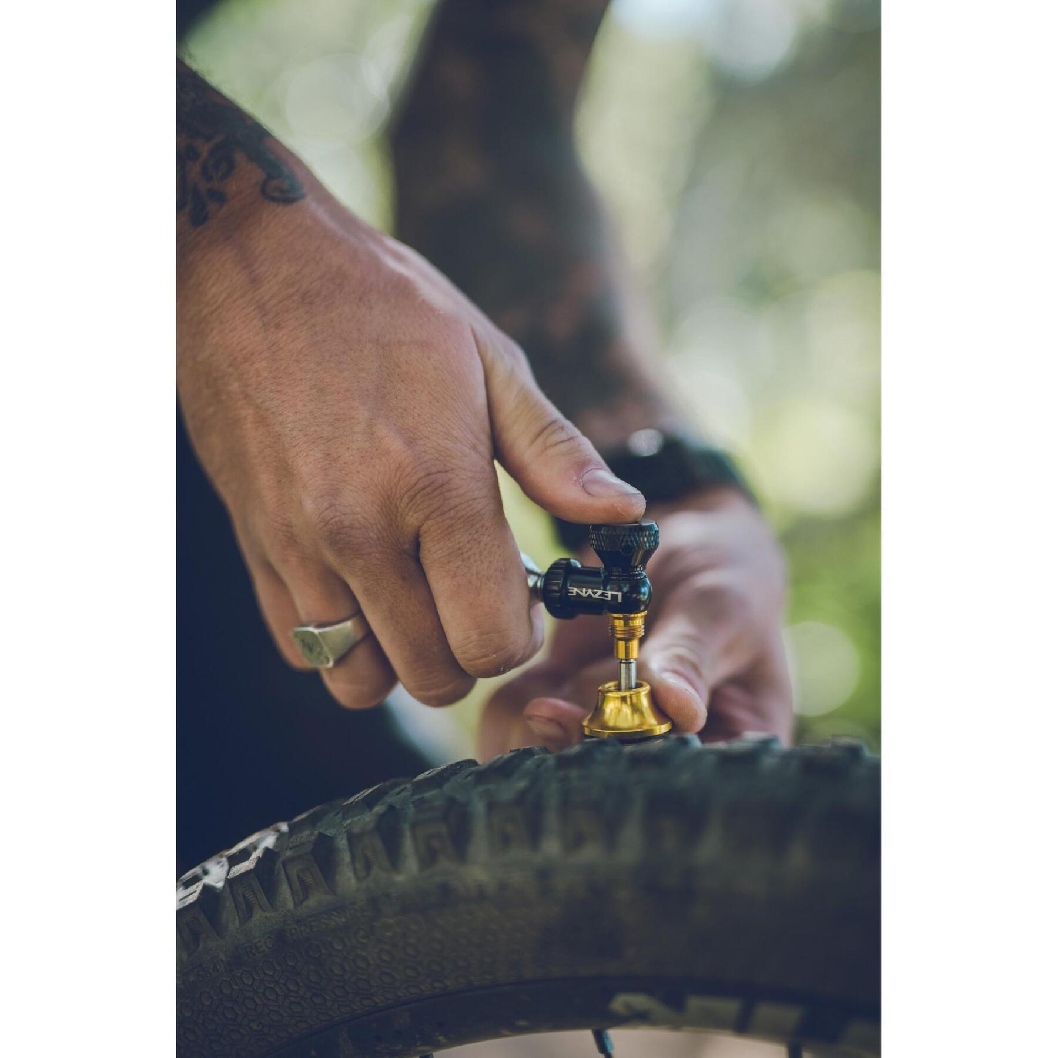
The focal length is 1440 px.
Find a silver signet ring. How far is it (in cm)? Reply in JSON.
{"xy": [330, 640], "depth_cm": 41.1}
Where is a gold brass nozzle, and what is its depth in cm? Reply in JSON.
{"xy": [625, 691], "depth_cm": 38.1}
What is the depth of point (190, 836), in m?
0.458
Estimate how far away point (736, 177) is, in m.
0.390
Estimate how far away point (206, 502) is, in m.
0.452
